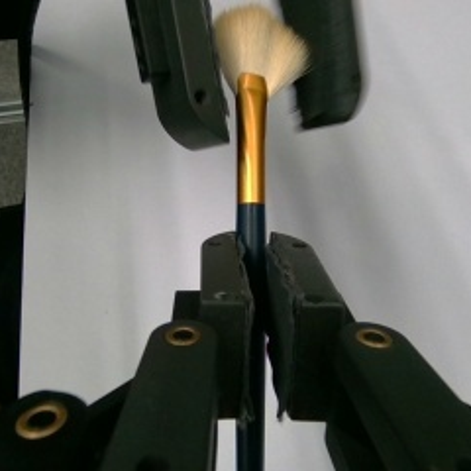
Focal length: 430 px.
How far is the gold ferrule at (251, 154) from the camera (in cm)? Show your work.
Real span ≈ 2.8 cm
Opposite edges: (251, 75), (251, 203)
Apparent span = 203 - 75 = 128 px
Depth = focal length · real span / apparent span = 430 · 2.8 / 128 = 9.4 cm
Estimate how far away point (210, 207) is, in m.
0.253
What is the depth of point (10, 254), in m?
0.363
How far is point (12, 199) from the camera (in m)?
0.939
